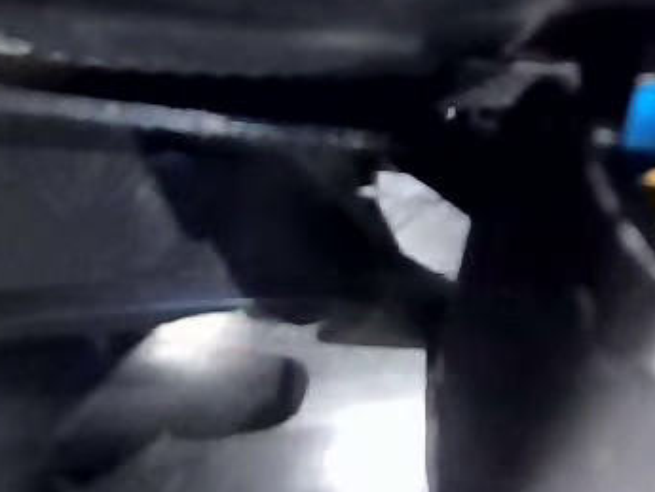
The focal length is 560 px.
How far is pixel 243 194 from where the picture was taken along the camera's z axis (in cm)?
9.4

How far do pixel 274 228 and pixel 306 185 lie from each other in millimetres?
10

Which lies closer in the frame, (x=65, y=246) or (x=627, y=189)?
(x=627, y=189)

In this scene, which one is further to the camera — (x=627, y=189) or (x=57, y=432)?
(x=57, y=432)

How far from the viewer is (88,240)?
0.10m

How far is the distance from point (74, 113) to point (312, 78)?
0.03 metres

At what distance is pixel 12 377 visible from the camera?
106 mm

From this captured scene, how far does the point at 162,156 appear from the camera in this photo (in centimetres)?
8.6

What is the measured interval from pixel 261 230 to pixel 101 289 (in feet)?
0.10

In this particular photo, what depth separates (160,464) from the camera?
119 millimetres

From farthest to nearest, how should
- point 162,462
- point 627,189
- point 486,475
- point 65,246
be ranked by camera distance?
point 162,462
point 65,246
point 486,475
point 627,189

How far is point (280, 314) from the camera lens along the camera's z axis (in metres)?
0.11

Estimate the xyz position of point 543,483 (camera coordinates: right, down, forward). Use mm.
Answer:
(24, 26, 63)

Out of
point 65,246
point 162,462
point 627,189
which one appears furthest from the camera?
point 162,462

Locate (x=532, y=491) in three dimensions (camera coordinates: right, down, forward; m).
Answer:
(0.023, 0.028, 0.064)

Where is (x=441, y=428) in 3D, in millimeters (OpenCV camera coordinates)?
(17, 26, 83)

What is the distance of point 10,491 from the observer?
114 millimetres

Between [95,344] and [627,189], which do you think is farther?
[95,344]

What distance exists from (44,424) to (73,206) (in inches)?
1.83

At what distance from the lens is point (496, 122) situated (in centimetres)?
7.3

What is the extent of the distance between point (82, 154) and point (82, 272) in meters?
0.02

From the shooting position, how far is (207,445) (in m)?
0.12

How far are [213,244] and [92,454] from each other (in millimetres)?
51
